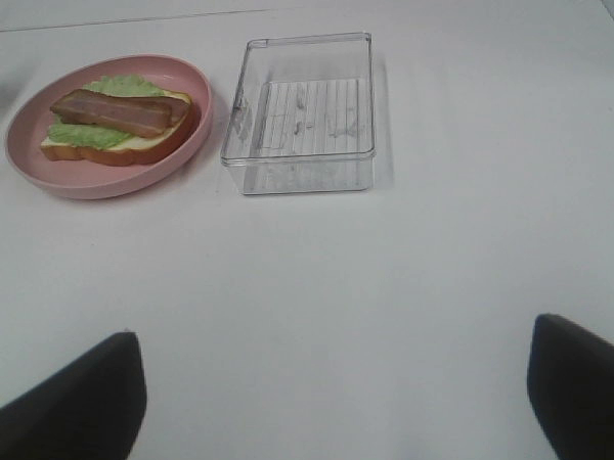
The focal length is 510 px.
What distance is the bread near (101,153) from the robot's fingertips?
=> It measures 0.443 m.
